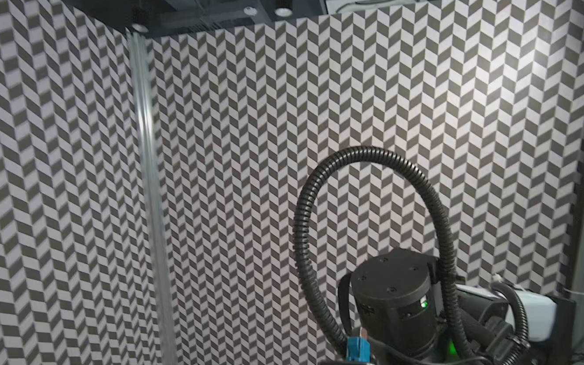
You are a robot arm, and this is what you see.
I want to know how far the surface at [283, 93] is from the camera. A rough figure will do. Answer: 68 cm.
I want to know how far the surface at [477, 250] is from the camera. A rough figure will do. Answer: 63 cm.
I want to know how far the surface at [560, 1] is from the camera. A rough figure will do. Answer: 59 cm.
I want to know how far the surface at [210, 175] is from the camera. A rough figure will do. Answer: 73 cm.
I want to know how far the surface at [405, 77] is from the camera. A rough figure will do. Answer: 64 cm.
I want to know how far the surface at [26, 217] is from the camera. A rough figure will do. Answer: 47 cm.
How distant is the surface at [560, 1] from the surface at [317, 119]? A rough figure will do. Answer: 45 cm.
